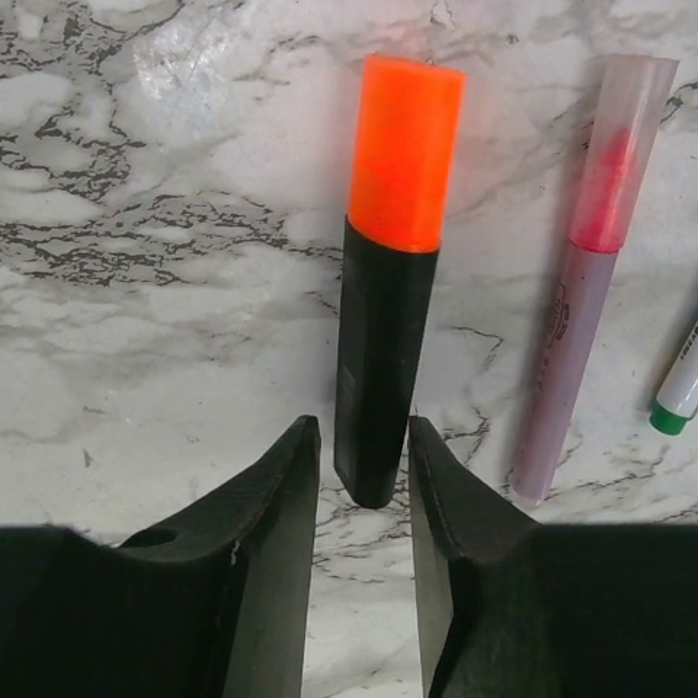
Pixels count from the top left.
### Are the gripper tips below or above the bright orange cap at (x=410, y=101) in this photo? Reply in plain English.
The gripper tips appear below the bright orange cap at (x=410, y=101) in the photo.

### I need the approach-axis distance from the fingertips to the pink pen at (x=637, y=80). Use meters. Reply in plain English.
That'd be 0.033 m.

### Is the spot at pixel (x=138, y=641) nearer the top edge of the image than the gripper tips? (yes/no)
No.

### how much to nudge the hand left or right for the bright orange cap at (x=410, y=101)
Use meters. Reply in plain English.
For the bright orange cap at (x=410, y=101): 0.010 m right.

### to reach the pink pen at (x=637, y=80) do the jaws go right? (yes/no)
yes

